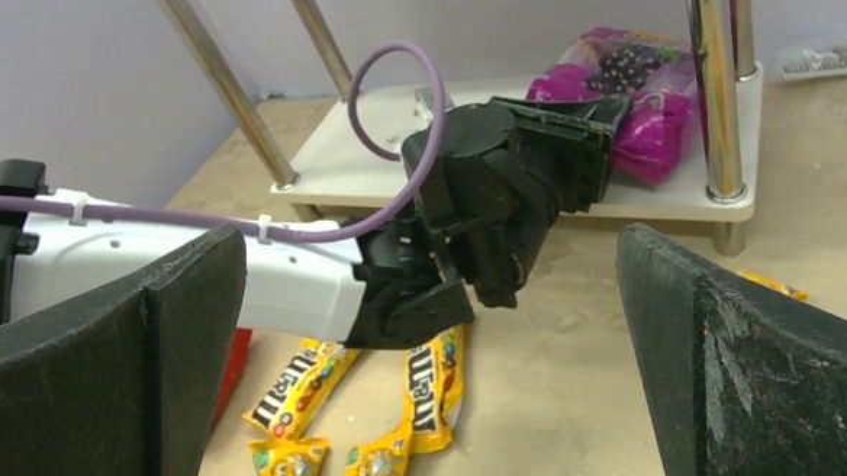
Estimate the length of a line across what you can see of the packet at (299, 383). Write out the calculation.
Real size ≈ 4.5 cm
Edges: (282, 371), (323, 401)
Apparent size = √((323 - 282)² + (401 - 371)²) = 51 px
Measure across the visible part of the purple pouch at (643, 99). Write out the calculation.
Real size ≈ 13.6 cm
Edges: (573, 43), (693, 140)
Apparent size = √((693 - 573)² + (140 - 43)²) = 154 px
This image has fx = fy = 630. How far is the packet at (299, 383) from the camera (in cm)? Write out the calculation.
Distance from the camera = focal length × real size / apparent size = 630 × 4.5 / 51 = 55.6 cm
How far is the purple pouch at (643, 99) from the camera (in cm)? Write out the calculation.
Distance from the camera = focal length × real size / apparent size = 630 × 13.6 / 154 = 55.6 cm
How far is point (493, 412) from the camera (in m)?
0.489
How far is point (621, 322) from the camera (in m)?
0.509
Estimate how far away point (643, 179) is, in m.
0.520
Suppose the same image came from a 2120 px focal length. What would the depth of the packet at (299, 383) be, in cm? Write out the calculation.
Distance from the camera = focal length × real size / apparent size = 2120 × 4.5 / 51 = 187.1 cm
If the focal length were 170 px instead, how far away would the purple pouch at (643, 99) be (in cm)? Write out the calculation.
Distance from the camera = focal length × real size / apparent size = 170 × 13.6 / 154 = 15.0 cm
